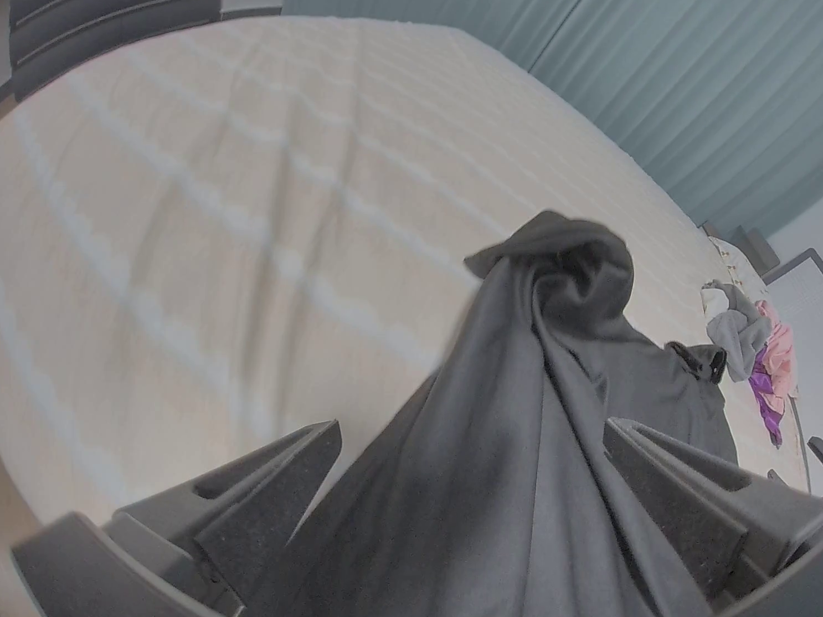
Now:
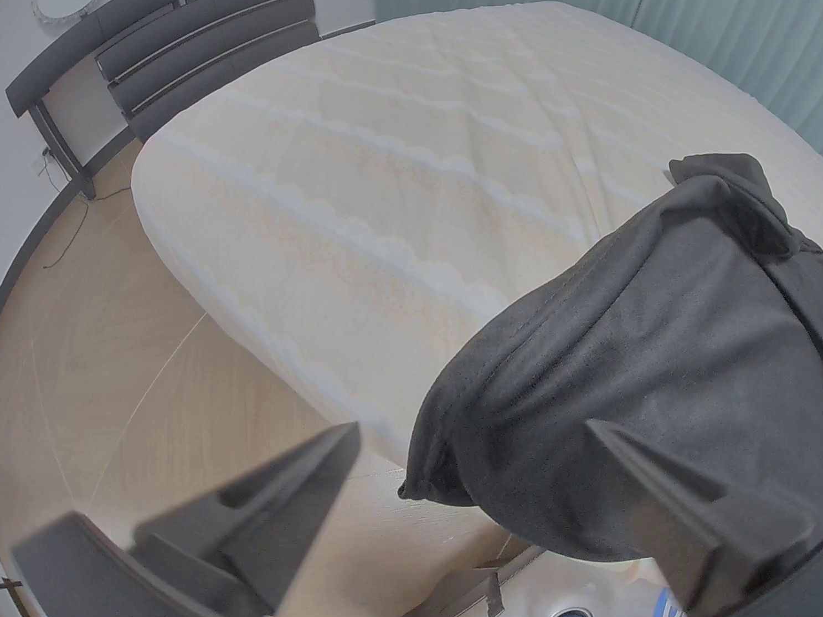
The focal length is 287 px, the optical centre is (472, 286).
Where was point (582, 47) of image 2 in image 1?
[436, 80]
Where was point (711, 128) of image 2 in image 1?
[552, 193]
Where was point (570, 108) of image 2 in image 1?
[332, 167]
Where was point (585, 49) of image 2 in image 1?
[439, 83]
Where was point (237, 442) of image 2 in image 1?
out of view
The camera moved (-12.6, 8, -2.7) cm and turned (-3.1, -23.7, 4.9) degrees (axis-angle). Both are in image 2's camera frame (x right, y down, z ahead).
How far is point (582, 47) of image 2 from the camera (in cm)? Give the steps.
Match in image 1: (436, 80)
Lens distortion: too large to triangulate
Depth by eye ~ 42.0 cm
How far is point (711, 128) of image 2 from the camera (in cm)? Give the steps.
Match in image 1: (552, 193)
Lens distortion: too large to triangulate
Depth by eye ~ 32.5 cm
